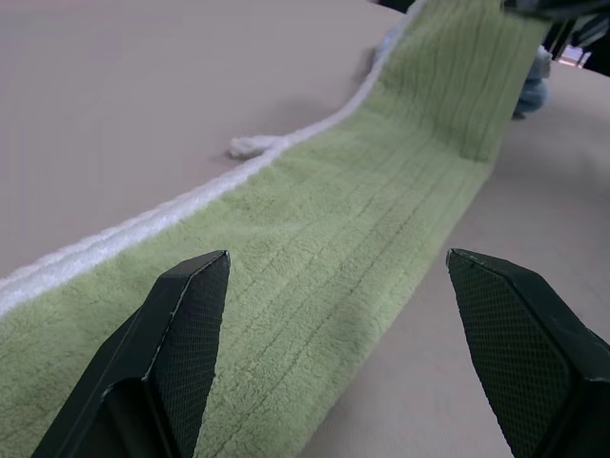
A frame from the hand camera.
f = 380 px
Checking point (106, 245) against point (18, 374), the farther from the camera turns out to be point (106, 245).
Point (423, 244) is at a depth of 18.8 centimeters.
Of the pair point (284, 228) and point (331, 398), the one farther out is point (284, 228).
